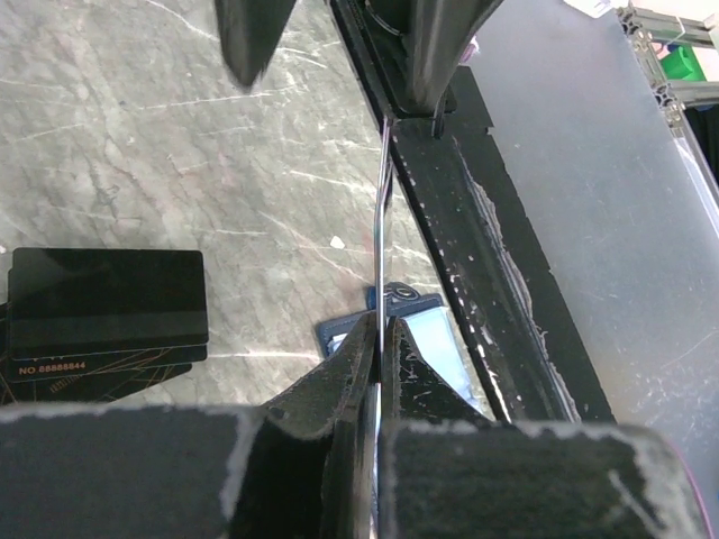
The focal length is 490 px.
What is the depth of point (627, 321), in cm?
49.3
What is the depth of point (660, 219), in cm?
59.3
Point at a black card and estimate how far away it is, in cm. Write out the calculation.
Location: (103, 300)
Edges: (107, 249), (107, 352)
Size in the image = 352 - 249 = 103 px
True size ~ 5.2 cm
Depth = focal length * true size / size in the image = 490 * 5.2 / 103 = 24.7 cm
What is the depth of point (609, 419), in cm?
43.3
